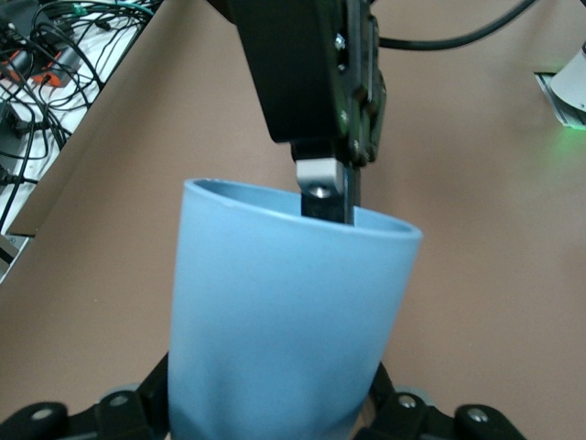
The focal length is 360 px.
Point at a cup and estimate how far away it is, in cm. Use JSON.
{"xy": [287, 297], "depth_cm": 8.6}
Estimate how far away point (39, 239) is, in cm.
48.0
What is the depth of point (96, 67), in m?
0.707
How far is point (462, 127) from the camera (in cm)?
67.0
